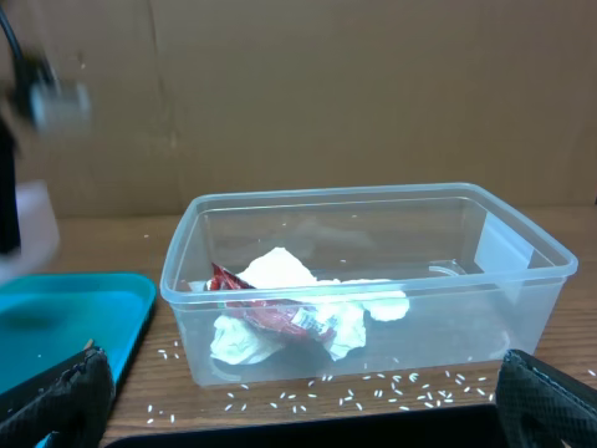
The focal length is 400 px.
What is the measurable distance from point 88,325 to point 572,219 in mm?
662

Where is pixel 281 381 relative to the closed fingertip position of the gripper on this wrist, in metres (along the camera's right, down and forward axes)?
(-0.014, 0.095, 0.236)

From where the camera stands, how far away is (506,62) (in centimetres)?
55.4

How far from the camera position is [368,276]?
47.3 cm

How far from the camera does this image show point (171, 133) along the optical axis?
0.58 metres

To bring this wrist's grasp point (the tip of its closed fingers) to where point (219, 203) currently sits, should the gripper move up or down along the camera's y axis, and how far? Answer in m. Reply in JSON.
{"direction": "up", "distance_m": 0.056}

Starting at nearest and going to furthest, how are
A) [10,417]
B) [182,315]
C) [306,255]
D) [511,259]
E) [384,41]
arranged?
[10,417] < [182,315] < [511,259] < [306,255] < [384,41]

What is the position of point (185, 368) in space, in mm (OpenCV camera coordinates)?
(-96, 124, 346)

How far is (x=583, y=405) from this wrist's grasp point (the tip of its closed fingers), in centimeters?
5.5

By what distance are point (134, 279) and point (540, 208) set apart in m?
0.61

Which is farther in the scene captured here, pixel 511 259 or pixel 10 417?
pixel 511 259

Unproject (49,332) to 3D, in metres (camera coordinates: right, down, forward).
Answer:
(-0.238, 0.104, 0.385)

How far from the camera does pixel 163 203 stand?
63.4 centimetres

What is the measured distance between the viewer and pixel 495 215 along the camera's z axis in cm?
41.0

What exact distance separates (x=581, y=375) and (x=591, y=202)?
44.2 centimetres

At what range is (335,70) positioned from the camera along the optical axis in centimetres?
55.1

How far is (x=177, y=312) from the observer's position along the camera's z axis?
0.28 m

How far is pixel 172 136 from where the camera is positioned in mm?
587

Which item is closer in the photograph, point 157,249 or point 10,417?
point 10,417

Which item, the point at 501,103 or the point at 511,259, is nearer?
the point at 511,259

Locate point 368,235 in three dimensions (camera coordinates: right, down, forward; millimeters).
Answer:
(82, 14, 468)

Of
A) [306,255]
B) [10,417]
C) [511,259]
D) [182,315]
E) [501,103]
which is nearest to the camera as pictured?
[10,417]

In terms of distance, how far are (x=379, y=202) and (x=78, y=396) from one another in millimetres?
396

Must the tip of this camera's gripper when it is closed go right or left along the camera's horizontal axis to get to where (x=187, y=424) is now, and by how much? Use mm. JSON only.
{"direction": "left", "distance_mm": 82}

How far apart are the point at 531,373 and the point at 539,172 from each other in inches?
25.69

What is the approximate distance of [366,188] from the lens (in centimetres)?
44.8

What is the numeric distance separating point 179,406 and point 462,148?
0.52m
